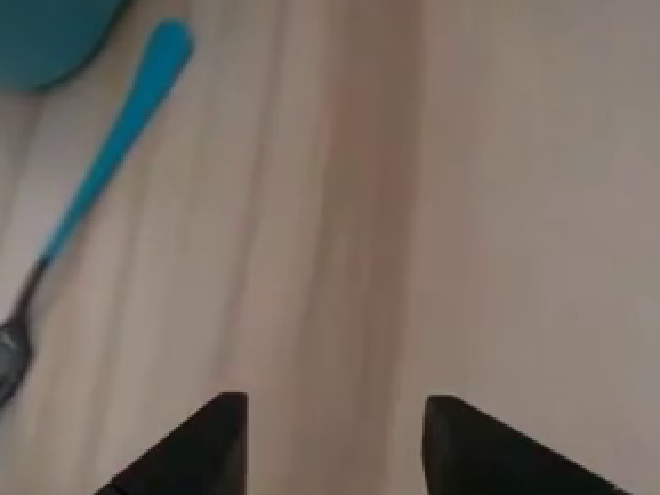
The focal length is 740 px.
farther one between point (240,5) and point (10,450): Point (240,5)
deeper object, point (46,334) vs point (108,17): Point (108,17)
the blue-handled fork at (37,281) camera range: 237mm
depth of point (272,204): 226mm
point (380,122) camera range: 226mm
